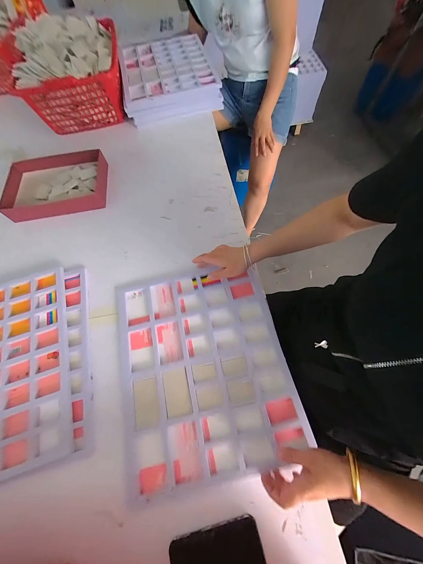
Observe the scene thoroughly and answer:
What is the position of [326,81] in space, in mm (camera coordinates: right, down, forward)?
(784, -1364, 1437)

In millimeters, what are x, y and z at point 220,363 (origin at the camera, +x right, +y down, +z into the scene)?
(20, 175, 455)

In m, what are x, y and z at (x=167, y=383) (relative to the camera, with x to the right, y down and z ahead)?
(-0.093, 0.217, 0.449)

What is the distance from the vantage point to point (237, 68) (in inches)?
34.15

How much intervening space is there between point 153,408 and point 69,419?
0.568ft

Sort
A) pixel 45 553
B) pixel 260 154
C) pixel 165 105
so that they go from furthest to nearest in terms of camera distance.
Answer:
pixel 260 154, pixel 165 105, pixel 45 553

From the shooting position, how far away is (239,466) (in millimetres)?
382

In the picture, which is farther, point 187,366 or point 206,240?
point 206,240

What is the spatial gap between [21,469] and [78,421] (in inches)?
4.50

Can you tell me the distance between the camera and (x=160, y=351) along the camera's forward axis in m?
0.480

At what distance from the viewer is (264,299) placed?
1.688ft

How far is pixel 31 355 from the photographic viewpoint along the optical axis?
48.0cm

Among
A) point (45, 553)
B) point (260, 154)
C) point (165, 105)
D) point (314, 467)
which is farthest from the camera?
point (260, 154)

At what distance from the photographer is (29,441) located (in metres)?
0.416

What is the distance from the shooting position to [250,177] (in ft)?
3.419

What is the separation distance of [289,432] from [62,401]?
465 mm

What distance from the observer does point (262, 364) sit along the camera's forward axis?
447 mm

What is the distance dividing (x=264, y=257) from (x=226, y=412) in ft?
1.066

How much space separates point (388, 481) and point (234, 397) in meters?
0.241

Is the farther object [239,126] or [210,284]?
[239,126]

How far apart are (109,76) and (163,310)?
31.43 inches

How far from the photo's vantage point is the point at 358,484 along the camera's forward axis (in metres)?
0.285
